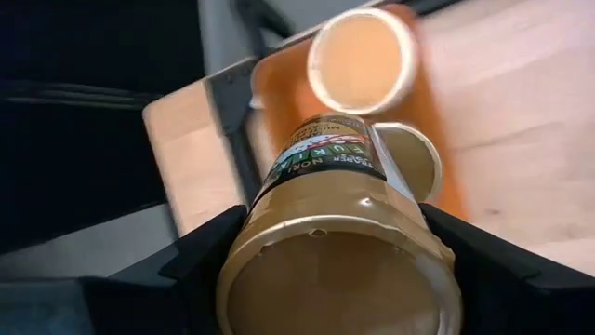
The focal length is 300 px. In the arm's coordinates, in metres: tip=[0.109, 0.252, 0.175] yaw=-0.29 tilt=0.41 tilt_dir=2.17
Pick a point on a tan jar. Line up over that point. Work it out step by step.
Tan jar: at (336, 232)
Where the gripper would land: (327, 222)
Offset right in the picture ≈ 0.012 m
Offset up in the picture ≈ 0.009 m (as if seen from straight overhead; perspective puts the point's pixel below the landing spot)
Picture right, in the arm's axes = (cos(yaw), sin(yaw)) = (cos(-0.29), sin(-0.29)) = (0.958, -0.286)
Picture up, in the arm's axes = (-sin(yaw), cos(yaw)) = (0.286, 0.958)
Move = offset right · picture right + offset up · picture up = 0.012 · (0.958, -0.286) + 0.009 · (0.286, 0.958) = (0.014, 0.005) m
Goal = tip + move = (0.109, 0.252) + (0.014, 0.005) = (0.123, 0.257) m
Distance to move = √(0.014² + 0.005²) = 0.015 m
Lined up to begin with (within 0.02 m)? 0.015 < 0.02, so yes
